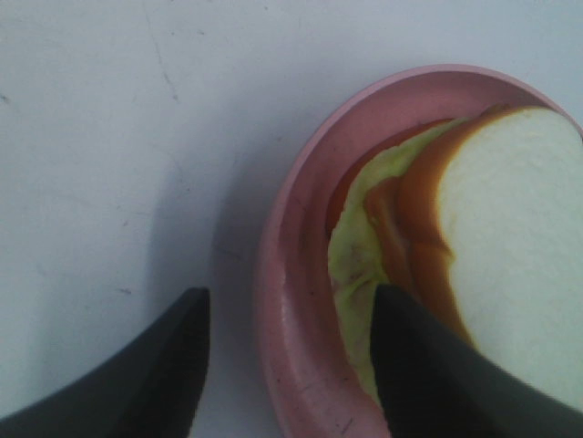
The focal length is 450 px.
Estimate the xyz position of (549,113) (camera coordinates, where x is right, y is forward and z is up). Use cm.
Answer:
(11.0, 19.6, 3.7)

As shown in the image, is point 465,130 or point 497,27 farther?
point 497,27

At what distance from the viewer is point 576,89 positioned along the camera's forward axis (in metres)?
0.28

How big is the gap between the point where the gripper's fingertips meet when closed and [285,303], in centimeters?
6.8

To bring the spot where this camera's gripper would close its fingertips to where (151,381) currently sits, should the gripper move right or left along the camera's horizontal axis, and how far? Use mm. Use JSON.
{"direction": "left", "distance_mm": 23}

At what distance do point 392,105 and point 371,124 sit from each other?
0.039 ft

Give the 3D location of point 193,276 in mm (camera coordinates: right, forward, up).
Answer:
(-40, 184, -30)

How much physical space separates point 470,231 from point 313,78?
98 millimetres

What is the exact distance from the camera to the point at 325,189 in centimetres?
19.4

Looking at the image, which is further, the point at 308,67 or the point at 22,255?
the point at 308,67

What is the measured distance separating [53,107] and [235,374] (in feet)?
0.41

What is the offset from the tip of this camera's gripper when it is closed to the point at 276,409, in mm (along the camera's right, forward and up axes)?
(-6, 48, -45)

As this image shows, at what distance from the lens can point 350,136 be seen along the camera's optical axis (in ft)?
0.63

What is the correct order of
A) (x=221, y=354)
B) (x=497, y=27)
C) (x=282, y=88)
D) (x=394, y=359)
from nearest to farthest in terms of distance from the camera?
1. (x=394, y=359)
2. (x=221, y=354)
3. (x=282, y=88)
4. (x=497, y=27)

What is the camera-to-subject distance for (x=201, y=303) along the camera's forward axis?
0.346ft

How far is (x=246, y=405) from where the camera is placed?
0.614 ft

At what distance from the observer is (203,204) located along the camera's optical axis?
0.19 m

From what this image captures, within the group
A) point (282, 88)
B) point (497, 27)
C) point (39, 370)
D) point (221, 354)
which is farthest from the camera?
point (497, 27)

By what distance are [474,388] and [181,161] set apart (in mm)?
143

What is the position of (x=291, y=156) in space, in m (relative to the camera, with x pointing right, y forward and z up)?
(0.000, 0.205, 0.020)

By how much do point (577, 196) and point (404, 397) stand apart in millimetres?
146

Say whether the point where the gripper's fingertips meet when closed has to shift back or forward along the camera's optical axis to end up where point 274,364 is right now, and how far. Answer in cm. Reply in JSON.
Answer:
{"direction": "forward", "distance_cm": 6.0}

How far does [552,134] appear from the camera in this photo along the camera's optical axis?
19.4 cm

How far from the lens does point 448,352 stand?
0.09 m

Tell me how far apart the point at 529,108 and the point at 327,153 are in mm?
87

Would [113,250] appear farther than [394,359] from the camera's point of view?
Yes

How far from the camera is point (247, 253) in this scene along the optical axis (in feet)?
0.63
